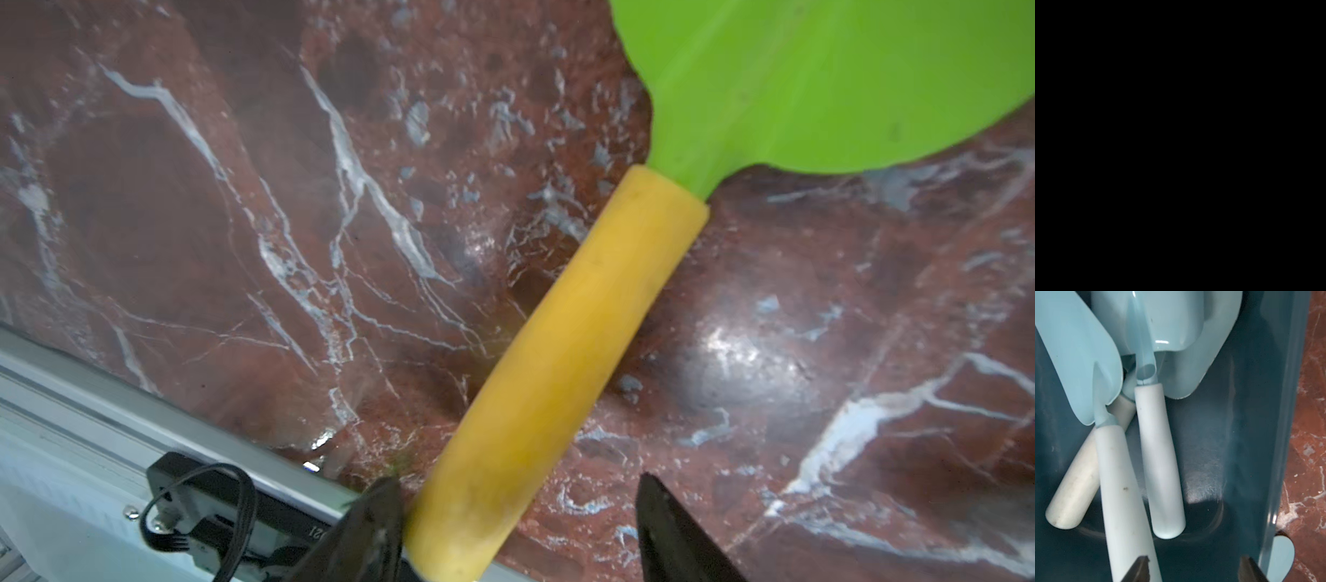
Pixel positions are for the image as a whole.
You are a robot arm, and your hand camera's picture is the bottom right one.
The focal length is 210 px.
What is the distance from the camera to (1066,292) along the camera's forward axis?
0.393ft

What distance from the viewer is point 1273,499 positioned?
0.295 ft

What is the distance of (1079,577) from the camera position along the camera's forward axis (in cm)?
15.0

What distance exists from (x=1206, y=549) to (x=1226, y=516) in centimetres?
3.0

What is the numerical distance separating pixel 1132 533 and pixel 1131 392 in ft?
0.26

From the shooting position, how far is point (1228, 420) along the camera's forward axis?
148mm

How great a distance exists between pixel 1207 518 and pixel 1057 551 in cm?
11.4

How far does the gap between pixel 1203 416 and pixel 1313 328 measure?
0.290ft

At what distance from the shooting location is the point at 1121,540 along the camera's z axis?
0.366ft

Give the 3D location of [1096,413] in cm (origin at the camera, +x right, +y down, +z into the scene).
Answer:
(-4.9, -1.2, 12.7)

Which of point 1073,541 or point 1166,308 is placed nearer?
point 1166,308

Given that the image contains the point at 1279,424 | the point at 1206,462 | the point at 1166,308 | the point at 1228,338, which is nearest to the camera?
the point at 1279,424

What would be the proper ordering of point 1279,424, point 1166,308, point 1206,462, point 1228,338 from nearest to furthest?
1. point 1279,424
2. point 1166,308
3. point 1228,338
4. point 1206,462

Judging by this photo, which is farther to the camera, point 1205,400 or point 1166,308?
point 1205,400

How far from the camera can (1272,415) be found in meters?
0.09

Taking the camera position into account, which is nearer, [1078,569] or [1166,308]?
[1166,308]

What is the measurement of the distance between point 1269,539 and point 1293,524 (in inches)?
3.52

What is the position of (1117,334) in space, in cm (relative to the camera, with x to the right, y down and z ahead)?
(-3.5, -5.3, 12.3)

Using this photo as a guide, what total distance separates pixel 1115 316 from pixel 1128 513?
0.331 feet

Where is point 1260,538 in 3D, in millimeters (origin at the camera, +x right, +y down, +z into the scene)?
(40, 47, 98)

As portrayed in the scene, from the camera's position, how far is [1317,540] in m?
0.17

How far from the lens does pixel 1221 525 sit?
16.3 centimetres

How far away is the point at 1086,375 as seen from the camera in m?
0.14
